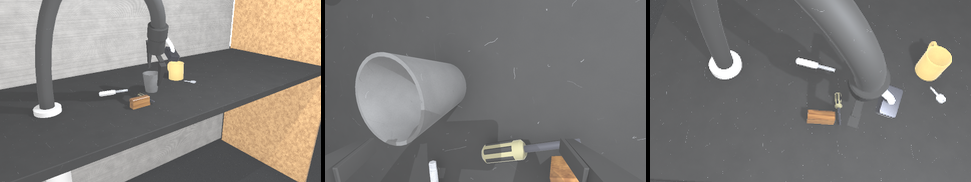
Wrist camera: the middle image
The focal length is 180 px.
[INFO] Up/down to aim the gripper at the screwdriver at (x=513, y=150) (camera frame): down
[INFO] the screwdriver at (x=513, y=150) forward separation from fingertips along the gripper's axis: 2.2 inches
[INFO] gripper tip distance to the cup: 4.3 inches
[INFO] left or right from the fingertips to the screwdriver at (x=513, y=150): right
